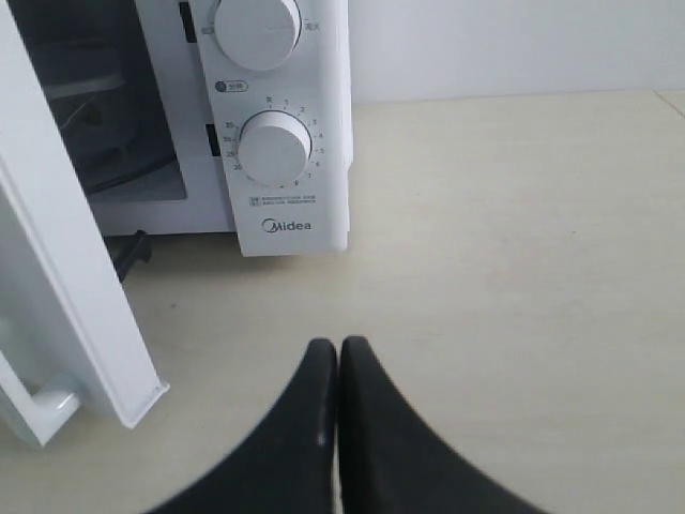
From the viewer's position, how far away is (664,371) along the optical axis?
1.042 feet

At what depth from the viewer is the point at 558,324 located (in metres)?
0.35

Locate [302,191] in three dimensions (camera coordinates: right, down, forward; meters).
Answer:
(-0.026, -0.029, 0.361)

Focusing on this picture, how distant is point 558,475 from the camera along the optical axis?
0.884ft

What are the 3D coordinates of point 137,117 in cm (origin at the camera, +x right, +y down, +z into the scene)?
(-16.4, -9.4, 42.9)

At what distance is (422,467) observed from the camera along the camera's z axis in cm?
6.9

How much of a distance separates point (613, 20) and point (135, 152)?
1.773 ft

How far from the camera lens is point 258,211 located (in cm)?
37.4

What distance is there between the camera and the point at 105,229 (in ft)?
1.41

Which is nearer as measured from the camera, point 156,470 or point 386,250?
point 156,470

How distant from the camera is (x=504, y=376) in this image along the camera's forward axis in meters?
0.32

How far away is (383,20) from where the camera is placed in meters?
0.61

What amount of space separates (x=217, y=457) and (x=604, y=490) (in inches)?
7.80

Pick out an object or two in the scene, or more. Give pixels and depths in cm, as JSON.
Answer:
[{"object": "white wall", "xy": [514, 42], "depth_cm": 62.6}]

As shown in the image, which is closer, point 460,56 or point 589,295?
point 589,295

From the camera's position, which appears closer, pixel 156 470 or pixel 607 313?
pixel 156 470

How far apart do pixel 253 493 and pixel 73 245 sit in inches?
7.39

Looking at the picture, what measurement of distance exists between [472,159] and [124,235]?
0.34 metres
